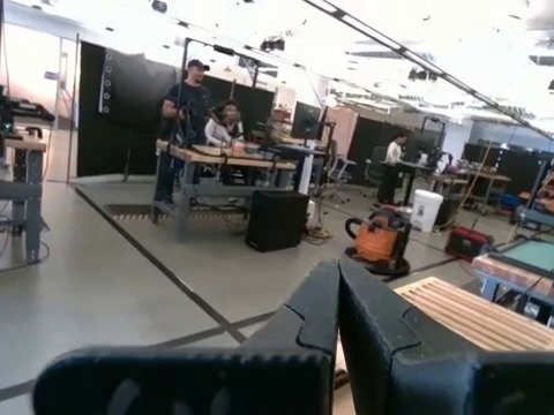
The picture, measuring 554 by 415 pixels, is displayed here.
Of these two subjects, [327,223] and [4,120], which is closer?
[4,120]

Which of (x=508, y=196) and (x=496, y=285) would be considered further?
(x=508, y=196)

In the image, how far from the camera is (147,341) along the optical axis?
211.8 centimetres

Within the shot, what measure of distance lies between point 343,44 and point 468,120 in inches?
86.31

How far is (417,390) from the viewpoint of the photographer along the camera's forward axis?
51 millimetres

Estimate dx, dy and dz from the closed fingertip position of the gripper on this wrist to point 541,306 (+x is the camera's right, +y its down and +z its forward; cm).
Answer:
(110.0, 39.8, 137.0)

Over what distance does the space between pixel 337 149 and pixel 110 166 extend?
10.927 feet

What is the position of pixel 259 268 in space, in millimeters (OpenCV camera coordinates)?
(-157, 554, 3440)

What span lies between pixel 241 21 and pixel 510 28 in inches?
131.78

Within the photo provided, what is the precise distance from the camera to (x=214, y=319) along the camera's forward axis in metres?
2.46

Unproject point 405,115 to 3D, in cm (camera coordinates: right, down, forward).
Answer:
(200.4, -142.6, 567.1)

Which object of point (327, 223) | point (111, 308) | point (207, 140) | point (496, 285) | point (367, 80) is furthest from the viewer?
point (367, 80)

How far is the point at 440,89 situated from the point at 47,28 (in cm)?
537.8

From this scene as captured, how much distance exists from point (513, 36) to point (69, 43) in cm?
554.3

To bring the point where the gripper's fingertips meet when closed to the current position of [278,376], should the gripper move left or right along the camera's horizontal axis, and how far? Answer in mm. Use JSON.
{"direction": "left", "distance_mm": 19}

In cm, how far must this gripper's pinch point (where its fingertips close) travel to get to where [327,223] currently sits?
509.0

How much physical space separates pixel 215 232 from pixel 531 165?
4.49 m

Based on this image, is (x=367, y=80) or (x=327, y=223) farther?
(x=367, y=80)

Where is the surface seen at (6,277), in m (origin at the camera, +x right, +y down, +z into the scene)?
(-1.761, 0.457, 2.564)

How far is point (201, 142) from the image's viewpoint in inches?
151.60

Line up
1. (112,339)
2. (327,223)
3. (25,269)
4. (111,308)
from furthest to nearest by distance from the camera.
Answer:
(327,223)
(25,269)
(111,308)
(112,339)

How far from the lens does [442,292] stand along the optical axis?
2.282 feet

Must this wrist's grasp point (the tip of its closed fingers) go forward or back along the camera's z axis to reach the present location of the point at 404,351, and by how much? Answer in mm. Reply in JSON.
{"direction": "back", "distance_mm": 51}

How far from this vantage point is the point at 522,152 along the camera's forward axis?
16.743 ft

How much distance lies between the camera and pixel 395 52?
512.9 cm

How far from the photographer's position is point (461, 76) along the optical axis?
5.25m

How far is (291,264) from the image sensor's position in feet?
11.91
